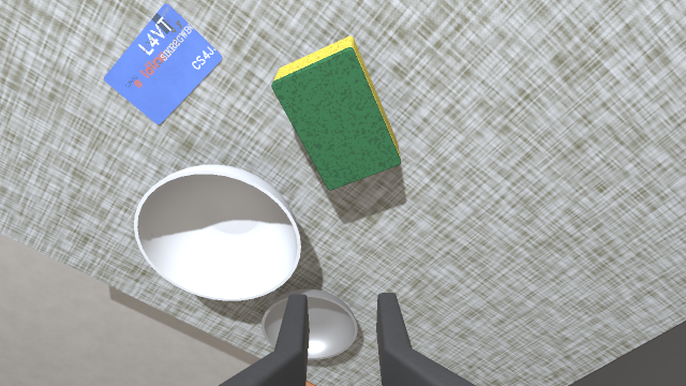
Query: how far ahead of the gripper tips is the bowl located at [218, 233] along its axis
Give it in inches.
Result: 10 in
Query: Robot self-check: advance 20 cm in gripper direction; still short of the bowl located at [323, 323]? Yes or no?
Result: Yes
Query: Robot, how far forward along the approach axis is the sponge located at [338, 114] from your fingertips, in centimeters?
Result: 22 cm
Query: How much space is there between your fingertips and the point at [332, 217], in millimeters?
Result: 298 mm
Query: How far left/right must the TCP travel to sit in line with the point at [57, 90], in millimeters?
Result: 229 mm left
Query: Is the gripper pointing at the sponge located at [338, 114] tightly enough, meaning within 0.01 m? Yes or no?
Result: No
